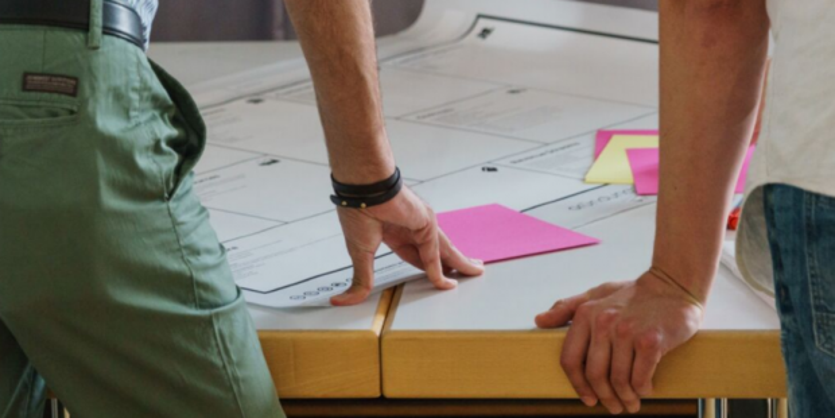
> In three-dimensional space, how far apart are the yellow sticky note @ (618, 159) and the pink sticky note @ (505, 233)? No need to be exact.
around 0.3 meters
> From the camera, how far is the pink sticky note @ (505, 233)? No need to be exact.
around 1.9 meters
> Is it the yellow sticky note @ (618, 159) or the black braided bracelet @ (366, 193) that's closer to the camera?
the black braided bracelet
